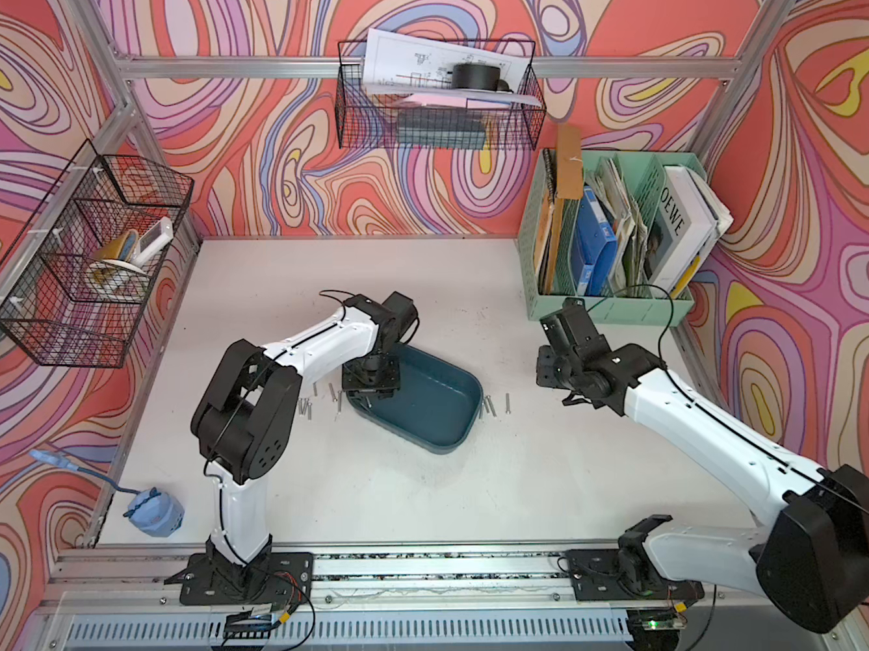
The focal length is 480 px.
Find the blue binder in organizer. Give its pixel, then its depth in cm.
(595, 260), 95.5 cm
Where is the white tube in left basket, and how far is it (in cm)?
(153, 242), 75.5 cm
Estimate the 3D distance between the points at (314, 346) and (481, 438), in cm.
47.4
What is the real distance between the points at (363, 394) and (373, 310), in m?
0.20
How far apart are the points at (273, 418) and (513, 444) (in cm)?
55.4
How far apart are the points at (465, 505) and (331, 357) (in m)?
0.42
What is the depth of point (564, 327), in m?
0.66
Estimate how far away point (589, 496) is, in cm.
84.3
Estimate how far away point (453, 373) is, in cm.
92.3
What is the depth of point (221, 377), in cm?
52.2
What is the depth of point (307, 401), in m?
0.94
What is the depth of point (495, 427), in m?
0.92
